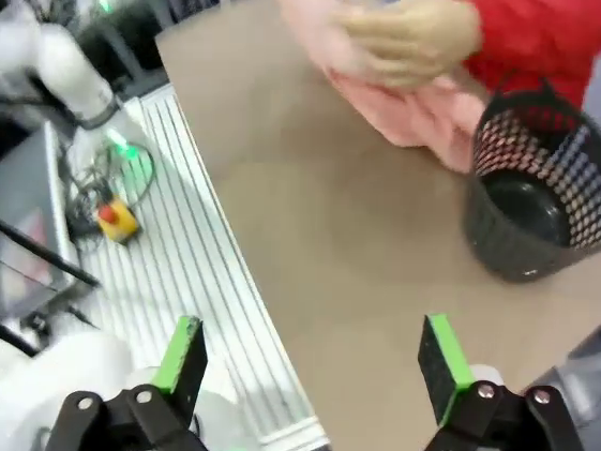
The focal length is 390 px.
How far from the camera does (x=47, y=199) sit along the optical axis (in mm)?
941

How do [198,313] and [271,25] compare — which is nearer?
[198,313]

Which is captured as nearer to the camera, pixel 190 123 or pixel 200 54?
pixel 190 123

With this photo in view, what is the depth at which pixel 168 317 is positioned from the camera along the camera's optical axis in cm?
79.0

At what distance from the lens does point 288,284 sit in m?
0.626

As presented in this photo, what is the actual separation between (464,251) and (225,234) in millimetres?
502

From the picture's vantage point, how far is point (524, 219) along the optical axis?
596 mm

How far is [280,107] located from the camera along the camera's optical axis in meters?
0.789

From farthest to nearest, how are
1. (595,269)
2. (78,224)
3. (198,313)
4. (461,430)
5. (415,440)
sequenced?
(78,224)
(198,313)
(595,269)
(415,440)
(461,430)

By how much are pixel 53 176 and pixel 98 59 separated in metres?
1.107

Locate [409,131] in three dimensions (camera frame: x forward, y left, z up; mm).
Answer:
(698, -206, 178)

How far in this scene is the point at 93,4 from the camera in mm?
1471

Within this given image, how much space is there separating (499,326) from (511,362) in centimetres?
6.2

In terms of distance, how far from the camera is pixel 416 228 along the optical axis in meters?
0.628

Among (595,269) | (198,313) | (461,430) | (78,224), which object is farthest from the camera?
(78,224)

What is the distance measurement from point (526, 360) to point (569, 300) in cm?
13.0

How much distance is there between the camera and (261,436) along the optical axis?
658 mm

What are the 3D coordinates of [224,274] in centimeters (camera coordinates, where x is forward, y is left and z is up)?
(80.8, 16.1, -10.5)

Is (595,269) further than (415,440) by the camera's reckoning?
Yes

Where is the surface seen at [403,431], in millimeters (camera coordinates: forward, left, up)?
(505, -152, -305)

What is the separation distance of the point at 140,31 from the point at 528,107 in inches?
71.08

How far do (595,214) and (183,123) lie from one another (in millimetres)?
983

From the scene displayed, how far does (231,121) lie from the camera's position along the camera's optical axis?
796 mm
